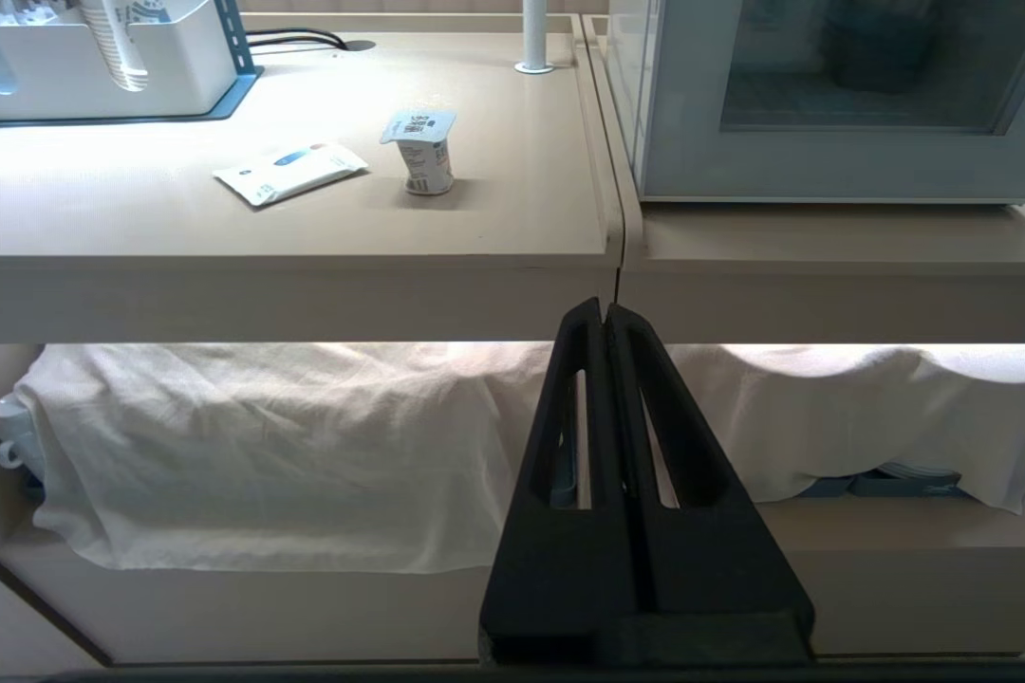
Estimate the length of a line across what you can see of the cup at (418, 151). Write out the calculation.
Actual span: about 7.7 cm
Endpoints: (418, 110), (418, 194)
Apparent span = 194 - 110 = 84 px
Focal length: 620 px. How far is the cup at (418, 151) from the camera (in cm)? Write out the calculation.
Distance = focal length * actual span / apparent span = 620 * 7.7 / 84 = 56.8 cm
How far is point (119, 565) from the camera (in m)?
0.838
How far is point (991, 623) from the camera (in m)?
1.044
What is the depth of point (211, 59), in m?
0.745
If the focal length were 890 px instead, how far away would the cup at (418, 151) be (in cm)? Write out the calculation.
Distance = focal length * actual span / apparent span = 890 * 7.7 / 84 = 81.6 cm
